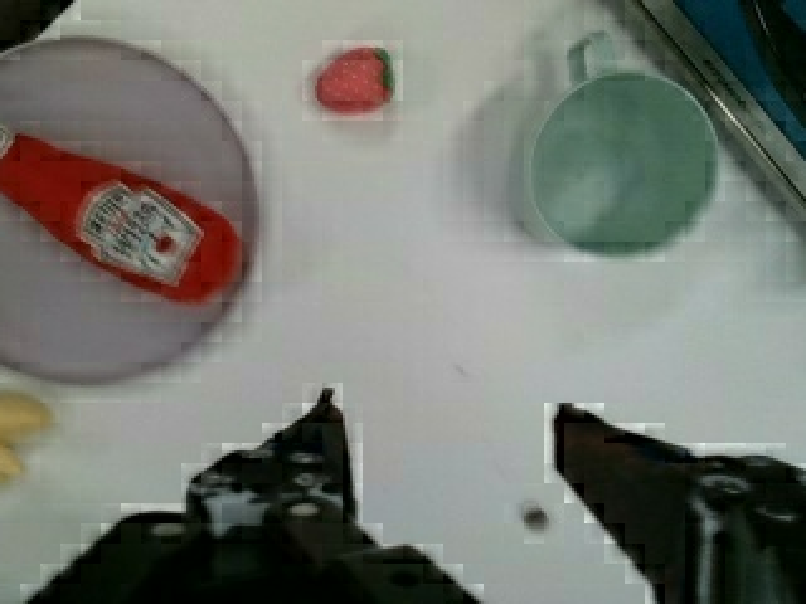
* **the strawberry at (353, 79) depth:** 23.8 in
* **width of the strawberry at (353, 79):** 2.1 in
